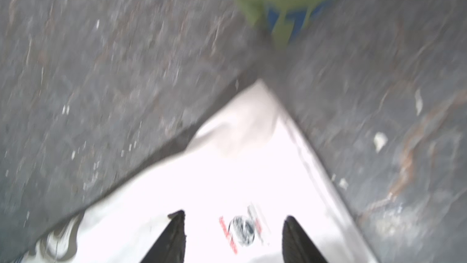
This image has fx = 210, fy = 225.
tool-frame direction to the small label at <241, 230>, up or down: down
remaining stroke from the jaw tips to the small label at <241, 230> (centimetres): 6
